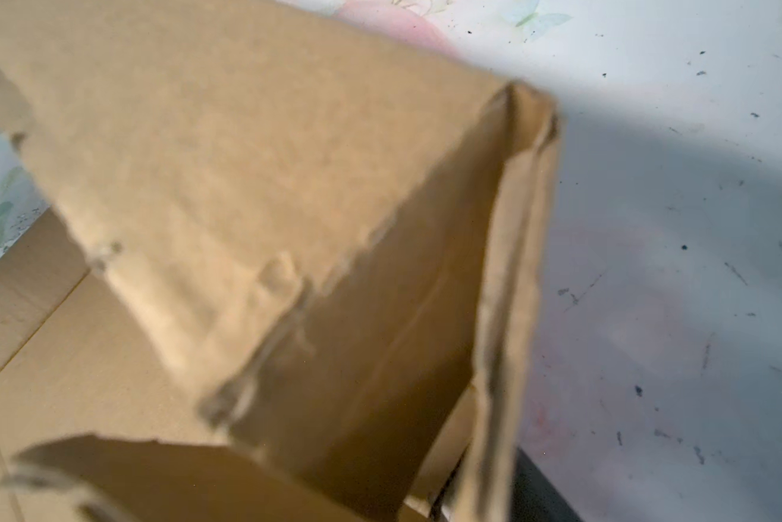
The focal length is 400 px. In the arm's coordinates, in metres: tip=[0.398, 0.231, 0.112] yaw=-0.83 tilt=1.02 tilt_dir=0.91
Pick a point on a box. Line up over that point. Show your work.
Box: pixel (294, 181)
Where the gripper would land: (430, 476)
Gap right in the image: about 0.009 m (measured parallel to the ground, though from here the point appears left of the landing spot)
Gap up in the image: about 0.025 m
Image right, in the arm's axes = (cos(yaw), sin(yaw)) = (cos(-0.83), sin(-0.83)) = (0.675, -0.738)
Image up, in the arm's axes = (-sin(yaw), cos(yaw)) = (0.738, 0.675)
Move = gap right * image right + gap up * image up = 0.009 * (0.675, -0.738) + 0.025 * (0.738, 0.675) = (0.025, 0.010) m
New position = tip + move = (0.398, 0.231) + (0.025, 0.010) = (0.423, 0.241) m
Length of the move = sqrt(0.025^2 + 0.010^2) = 0.027 m
Lined up already (within 0.02 m)? 0.027 >= 0.02, so no
